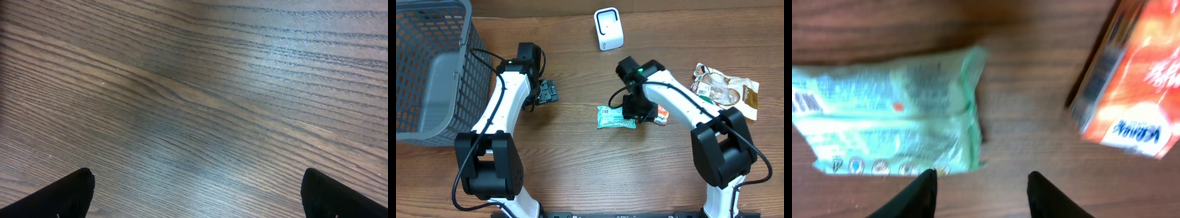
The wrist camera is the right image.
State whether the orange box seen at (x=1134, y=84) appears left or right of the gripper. right
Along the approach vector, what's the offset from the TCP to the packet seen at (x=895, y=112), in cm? 3.3
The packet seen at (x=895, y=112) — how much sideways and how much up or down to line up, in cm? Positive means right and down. (-5.3, -2.0)
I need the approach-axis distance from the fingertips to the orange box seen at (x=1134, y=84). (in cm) 1.7
